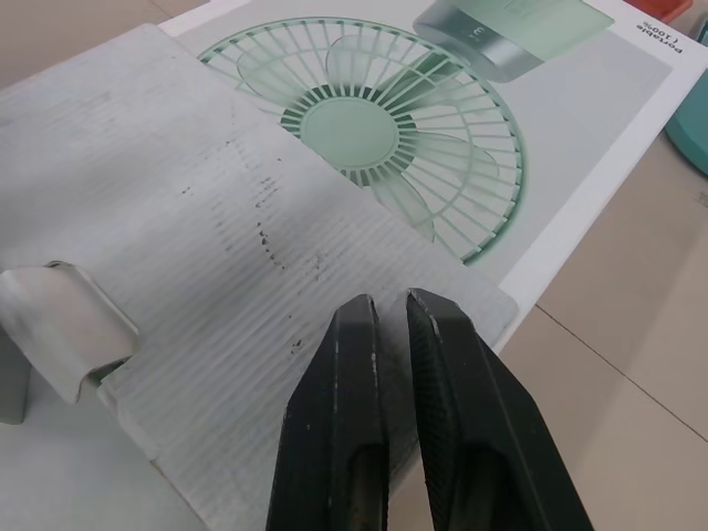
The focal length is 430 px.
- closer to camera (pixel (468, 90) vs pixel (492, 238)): Pixel (492, 238)
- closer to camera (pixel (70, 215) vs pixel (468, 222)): Pixel (70, 215)
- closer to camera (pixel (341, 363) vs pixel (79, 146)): Pixel (341, 363)
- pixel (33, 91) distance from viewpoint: 12.2 cm
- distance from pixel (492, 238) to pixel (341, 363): 7.2 cm
